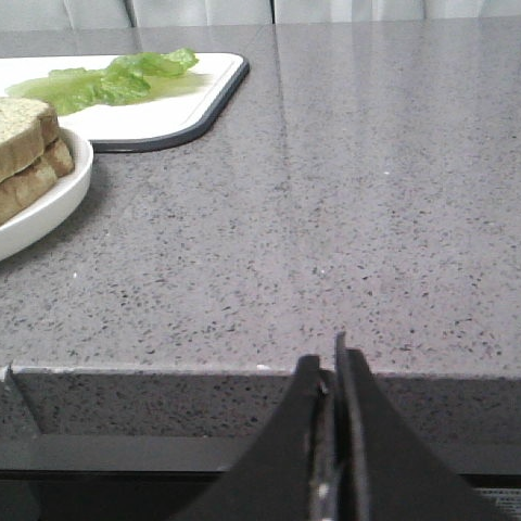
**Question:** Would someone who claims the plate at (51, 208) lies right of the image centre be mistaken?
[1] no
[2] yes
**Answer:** [2] yes

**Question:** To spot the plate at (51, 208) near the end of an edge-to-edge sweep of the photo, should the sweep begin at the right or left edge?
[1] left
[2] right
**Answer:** [2] right

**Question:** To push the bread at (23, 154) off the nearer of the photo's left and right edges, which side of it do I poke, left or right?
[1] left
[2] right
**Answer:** [2] right

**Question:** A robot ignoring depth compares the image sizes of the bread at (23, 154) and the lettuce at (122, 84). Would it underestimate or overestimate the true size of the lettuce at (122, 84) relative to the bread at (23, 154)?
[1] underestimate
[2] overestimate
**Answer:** [1] underestimate

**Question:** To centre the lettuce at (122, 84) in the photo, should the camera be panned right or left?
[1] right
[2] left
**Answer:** [2] left

